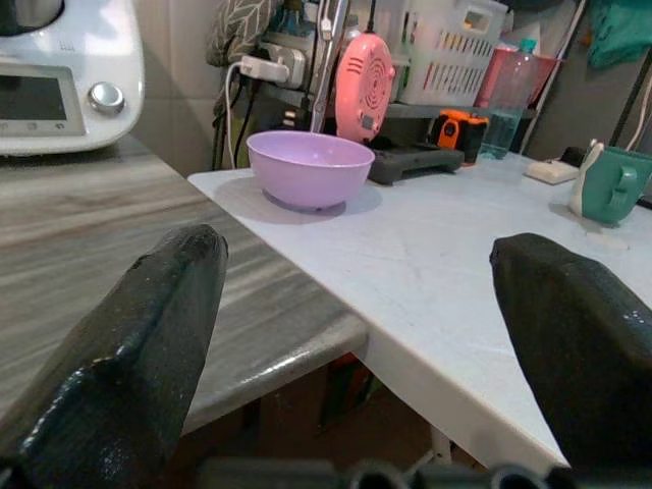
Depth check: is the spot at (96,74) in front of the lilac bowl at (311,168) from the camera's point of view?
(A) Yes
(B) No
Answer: B
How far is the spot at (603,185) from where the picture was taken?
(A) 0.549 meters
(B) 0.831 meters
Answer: A
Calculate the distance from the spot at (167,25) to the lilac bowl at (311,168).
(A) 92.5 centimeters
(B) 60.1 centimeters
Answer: B
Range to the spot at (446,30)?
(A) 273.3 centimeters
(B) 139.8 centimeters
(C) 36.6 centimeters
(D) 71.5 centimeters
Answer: D
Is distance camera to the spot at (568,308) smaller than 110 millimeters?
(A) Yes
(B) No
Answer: A
